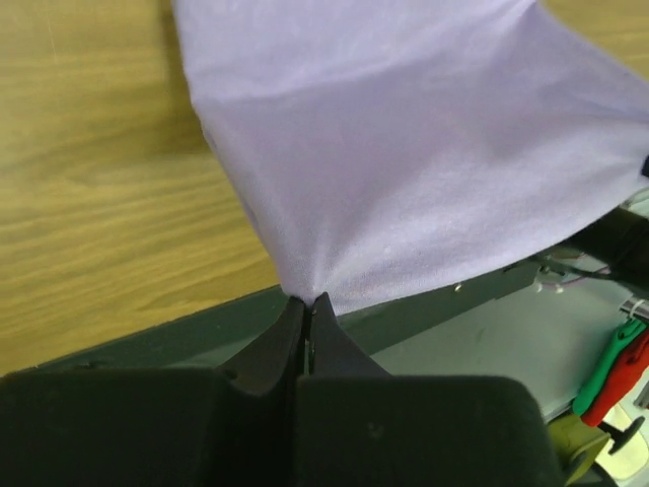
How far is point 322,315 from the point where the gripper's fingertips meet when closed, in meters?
0.036

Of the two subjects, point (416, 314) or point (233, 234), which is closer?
point (233, 234)

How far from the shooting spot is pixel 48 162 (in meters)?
0.197

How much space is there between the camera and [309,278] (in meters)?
0.136

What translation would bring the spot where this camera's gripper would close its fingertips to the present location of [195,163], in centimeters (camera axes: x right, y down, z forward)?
(-7.2, -6.7, 8.4)

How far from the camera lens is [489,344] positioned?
54.1 centimetres

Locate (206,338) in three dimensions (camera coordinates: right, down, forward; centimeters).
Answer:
(-9.3, 6.8, 30.4)

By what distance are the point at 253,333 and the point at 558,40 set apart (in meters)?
0.300

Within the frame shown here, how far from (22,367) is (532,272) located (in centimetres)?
51.9

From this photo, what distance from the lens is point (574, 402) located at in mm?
855

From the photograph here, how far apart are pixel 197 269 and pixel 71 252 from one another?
0.074m

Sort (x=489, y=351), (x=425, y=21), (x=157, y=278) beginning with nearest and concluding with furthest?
(x=425, y=21) → (x=157, y=278) → (x=489, y=351)

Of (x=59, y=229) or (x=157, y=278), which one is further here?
(x=157, y=278)

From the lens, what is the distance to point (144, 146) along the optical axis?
21.5cm

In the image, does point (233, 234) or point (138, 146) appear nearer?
point (138, 146)

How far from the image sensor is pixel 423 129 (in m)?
0.216

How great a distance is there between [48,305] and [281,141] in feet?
0.582

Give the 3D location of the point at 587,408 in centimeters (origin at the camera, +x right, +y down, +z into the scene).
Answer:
(55.4, 33.9, 83.5)

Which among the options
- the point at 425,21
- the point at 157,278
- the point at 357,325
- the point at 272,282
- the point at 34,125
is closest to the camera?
the point at 34,125

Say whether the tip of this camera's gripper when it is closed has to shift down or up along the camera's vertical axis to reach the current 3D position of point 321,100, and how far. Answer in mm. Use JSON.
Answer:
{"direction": "up", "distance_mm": 99}

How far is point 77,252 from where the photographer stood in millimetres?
226

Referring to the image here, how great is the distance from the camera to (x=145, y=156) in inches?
8.58

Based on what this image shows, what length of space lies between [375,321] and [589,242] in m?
0.249

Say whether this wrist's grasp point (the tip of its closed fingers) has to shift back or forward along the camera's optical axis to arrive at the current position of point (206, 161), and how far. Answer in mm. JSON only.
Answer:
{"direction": "forward", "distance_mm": 86}

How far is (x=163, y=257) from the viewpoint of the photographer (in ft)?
0.831

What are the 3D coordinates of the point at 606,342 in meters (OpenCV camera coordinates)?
(0.558, 0.186, 0.783)

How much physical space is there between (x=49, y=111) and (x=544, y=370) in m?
0.780
